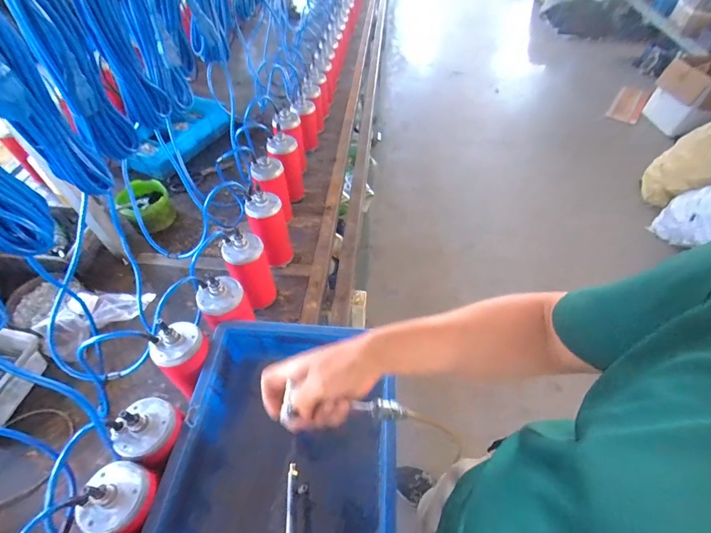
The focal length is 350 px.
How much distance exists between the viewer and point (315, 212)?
95.1cm

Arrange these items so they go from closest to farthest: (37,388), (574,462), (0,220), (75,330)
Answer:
(574,462), (0,220), (37,388), (75,330)

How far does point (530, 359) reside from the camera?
0.42 meters

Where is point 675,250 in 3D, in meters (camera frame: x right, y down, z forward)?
(1.626, -0.081, 1.765)

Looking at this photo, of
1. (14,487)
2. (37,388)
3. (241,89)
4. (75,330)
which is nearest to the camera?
(14,487)

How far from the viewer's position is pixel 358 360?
0.39 m

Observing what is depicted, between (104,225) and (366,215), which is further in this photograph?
(366,215)

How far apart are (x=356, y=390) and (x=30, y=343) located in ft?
2.10

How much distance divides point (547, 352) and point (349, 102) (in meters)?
1.23

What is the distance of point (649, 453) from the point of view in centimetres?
20.3

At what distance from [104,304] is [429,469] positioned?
1.10m

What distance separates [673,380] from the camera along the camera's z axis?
22.1 cm

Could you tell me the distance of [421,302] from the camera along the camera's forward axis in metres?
1.88

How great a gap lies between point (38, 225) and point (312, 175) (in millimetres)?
681

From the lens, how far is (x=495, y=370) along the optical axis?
0.44 m

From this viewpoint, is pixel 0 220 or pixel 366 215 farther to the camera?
pixel 366 215

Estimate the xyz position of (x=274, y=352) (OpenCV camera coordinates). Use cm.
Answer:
(-14.5, 15.5, 62.5)

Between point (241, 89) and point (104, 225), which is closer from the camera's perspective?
point (104, 225)

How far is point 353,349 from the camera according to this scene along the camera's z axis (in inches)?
16.14

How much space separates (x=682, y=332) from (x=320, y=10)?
1906mm

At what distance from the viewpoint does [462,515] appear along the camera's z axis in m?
0.42

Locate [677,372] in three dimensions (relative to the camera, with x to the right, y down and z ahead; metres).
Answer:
(0.205, 0.068, 0.221)

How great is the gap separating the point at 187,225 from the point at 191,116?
459 millimetres
